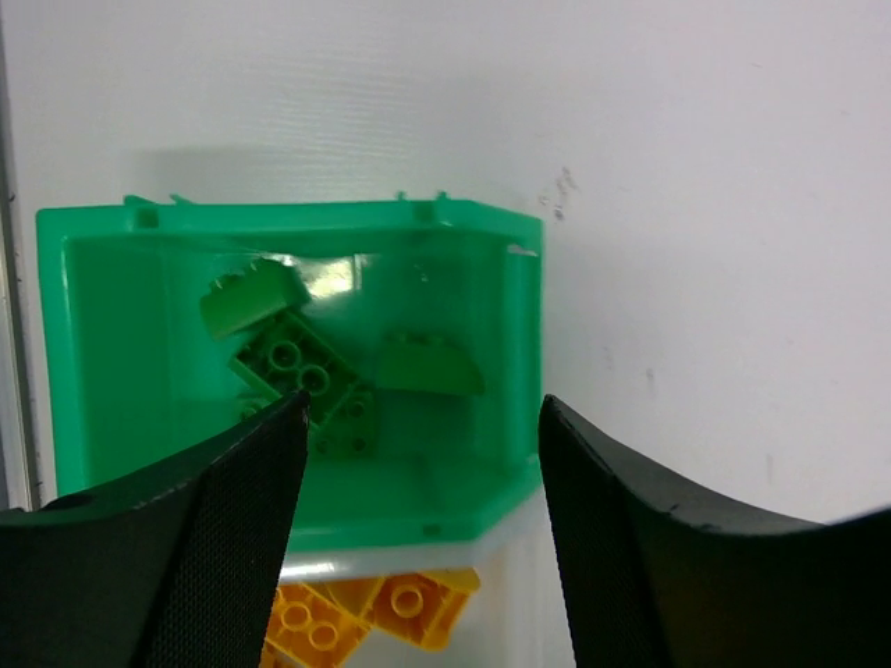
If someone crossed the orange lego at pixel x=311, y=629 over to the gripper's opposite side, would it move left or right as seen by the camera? right
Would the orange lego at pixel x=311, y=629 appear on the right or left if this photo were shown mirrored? right
